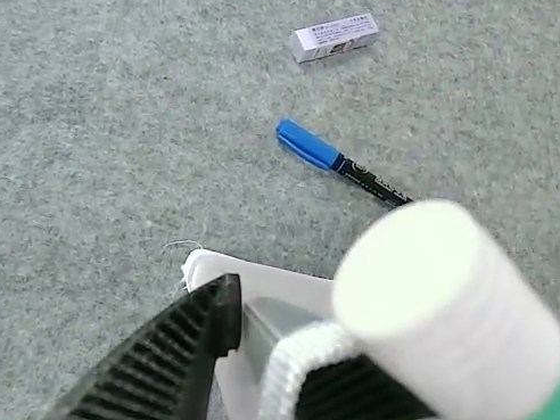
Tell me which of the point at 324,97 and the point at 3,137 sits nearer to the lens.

point at 3,137

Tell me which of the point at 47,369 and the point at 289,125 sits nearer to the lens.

point at 47,369

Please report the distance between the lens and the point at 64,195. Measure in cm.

25.1

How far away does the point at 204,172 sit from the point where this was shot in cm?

27.1

